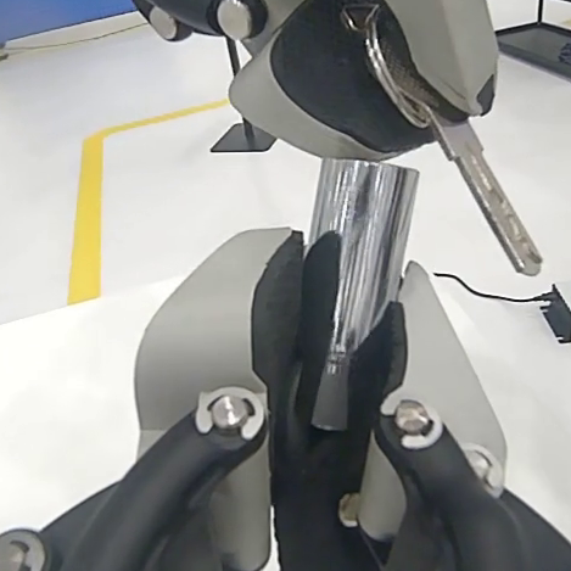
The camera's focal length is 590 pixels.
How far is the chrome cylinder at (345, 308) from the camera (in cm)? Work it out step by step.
Physical span ≈ 4.9 cm
Edges: (326, 429), (370, 162)
Span in the image = sqrt((370 - 326)^2 + (429 - 162)^2) = 271 px
Distance from the camera = focal length * physical span / span in the image = 590 * 4.9 / 271 = 10.7 cm
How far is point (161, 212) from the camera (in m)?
2.148
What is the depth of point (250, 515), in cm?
8.4
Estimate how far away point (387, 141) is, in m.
0.122
